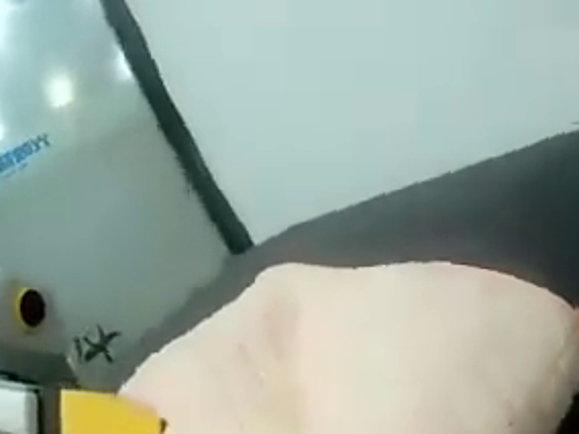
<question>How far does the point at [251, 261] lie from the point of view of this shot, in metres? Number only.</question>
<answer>0.900</answer>
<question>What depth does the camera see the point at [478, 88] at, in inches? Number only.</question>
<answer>22.7</answer>
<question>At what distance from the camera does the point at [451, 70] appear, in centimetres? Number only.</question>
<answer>59.4</answer>
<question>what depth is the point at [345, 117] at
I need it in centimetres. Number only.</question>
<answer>77.6</answer>
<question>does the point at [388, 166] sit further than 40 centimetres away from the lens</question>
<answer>Yes.</answer>
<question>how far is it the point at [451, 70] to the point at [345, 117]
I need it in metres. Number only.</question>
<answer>0.230</answer>
